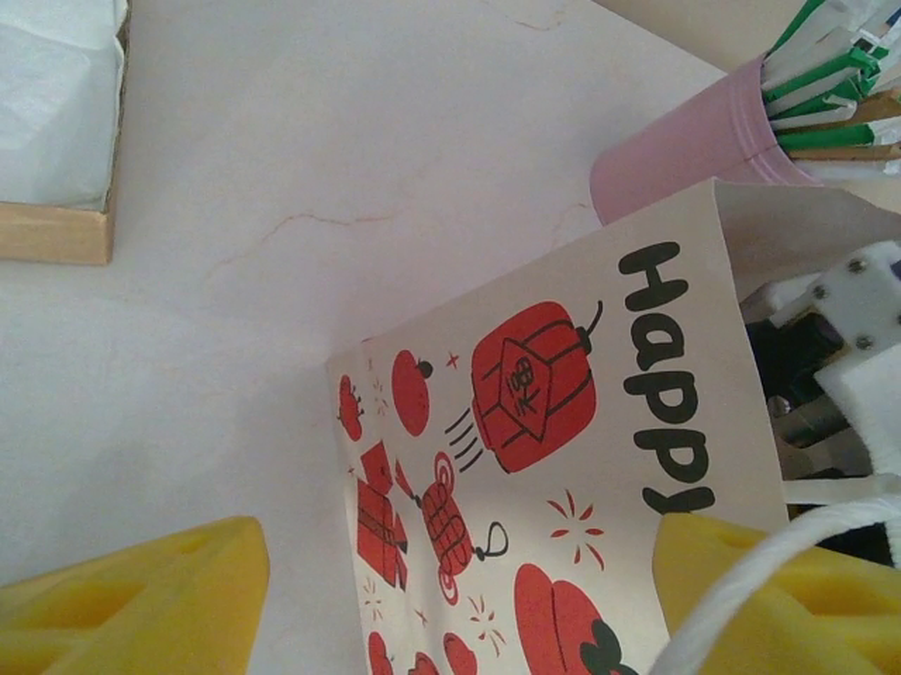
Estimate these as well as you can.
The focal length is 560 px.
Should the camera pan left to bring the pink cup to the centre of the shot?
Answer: No.
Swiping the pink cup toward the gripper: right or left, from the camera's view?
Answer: Left.
